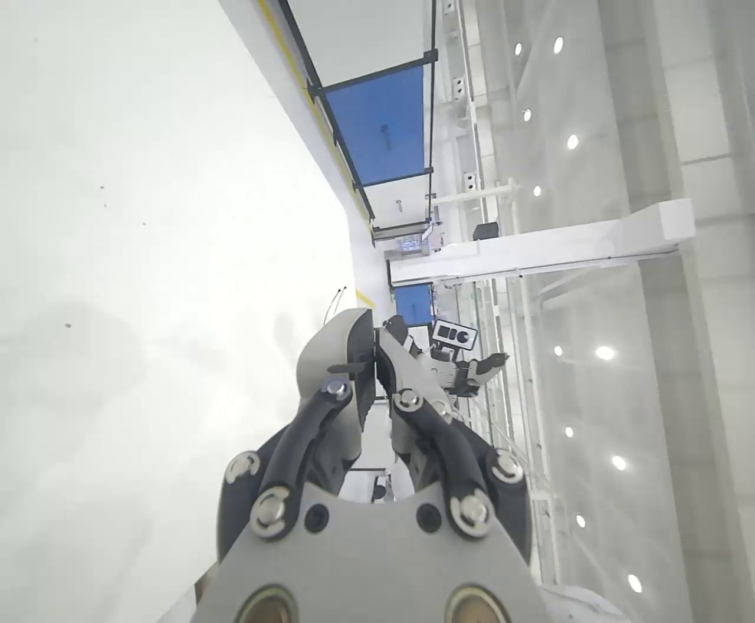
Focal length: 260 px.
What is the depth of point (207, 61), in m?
0.267
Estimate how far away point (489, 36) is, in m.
3.897
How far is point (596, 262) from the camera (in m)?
2.790
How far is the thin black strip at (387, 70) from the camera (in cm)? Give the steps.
Physical size ≈ 62.7 cm
Edge pixels: (327, 92), (438, 53)
Size in the image = √((438 − 327)² + (92 − 53)²) = 118 px
Distance from the camera = focal length × physical size / size in the image = 260 × 62.7 / 118 = 138.2 cm
